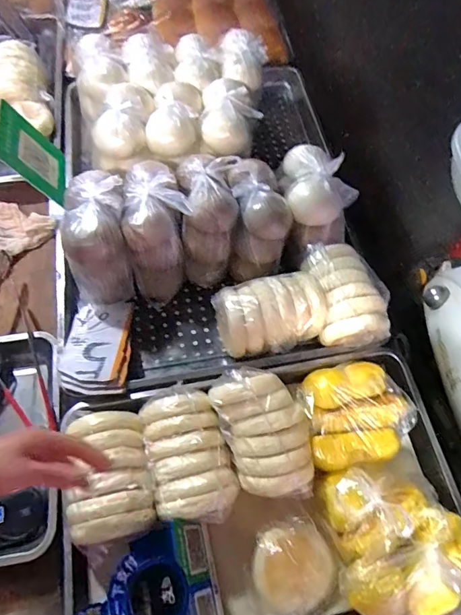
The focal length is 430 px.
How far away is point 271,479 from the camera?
618 millimetres

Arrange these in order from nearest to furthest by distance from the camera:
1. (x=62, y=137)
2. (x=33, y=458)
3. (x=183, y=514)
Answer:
(x=33, y=458)
(x=183, y=514)
(x=62, y=137)

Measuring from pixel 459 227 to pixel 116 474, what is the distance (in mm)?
1193

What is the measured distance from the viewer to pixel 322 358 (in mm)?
763

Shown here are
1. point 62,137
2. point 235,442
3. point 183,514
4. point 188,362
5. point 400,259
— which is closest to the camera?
point 183,514

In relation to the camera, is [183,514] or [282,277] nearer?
[183,514]

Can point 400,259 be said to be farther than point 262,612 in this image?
Yes

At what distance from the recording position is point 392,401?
701mm

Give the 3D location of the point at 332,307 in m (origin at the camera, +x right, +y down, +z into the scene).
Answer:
(0.179, 0.000, 0.755)

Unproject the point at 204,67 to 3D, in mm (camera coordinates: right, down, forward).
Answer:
(-55, -523, 949)

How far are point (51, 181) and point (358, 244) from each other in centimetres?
100.8

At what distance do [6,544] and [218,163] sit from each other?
0.688m

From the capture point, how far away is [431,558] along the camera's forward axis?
0.570 metres

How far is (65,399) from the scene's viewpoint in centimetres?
70.2

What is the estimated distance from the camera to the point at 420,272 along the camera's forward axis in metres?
1.392

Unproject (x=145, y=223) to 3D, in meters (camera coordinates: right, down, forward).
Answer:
(-0.143, -0.139, 0.731)

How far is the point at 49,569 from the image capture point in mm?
622

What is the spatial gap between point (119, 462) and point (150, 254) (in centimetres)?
34.9

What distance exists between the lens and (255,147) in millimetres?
1036

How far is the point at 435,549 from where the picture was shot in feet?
1.894

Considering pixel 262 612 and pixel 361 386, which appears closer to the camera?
pixel 262 612

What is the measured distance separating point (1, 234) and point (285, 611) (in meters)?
0.801

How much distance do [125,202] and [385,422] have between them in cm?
56.3
